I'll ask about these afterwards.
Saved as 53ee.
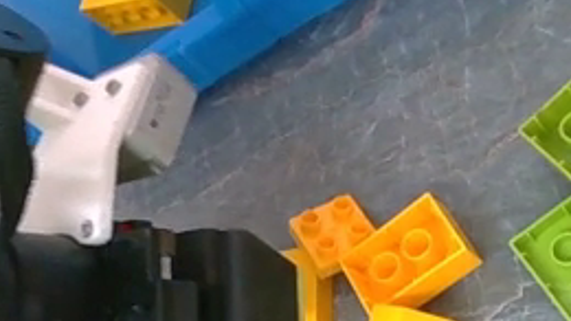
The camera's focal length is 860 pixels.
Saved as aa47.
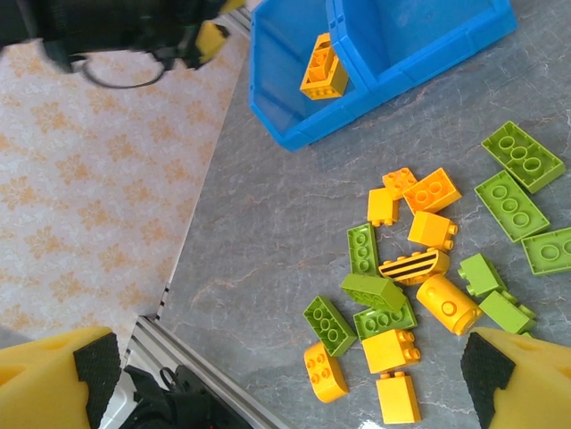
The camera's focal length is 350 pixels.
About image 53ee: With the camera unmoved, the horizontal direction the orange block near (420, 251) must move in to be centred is left.
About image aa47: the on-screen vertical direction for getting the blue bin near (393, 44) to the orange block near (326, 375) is down
